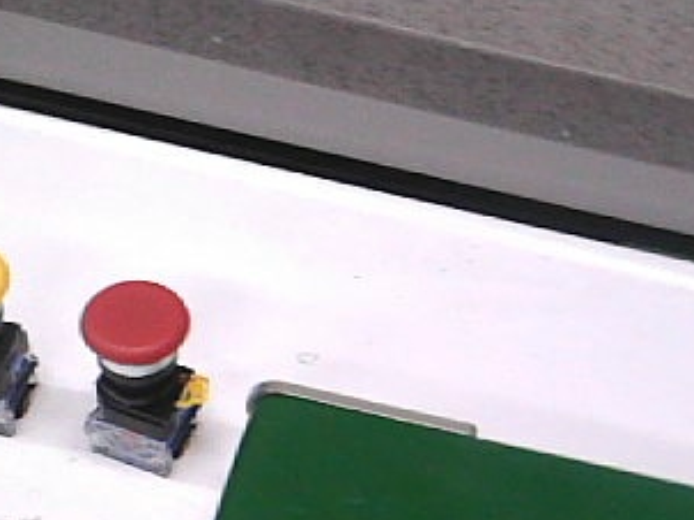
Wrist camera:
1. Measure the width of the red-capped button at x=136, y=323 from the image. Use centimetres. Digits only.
3.7
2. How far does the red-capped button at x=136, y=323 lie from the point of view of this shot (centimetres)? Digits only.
39.8
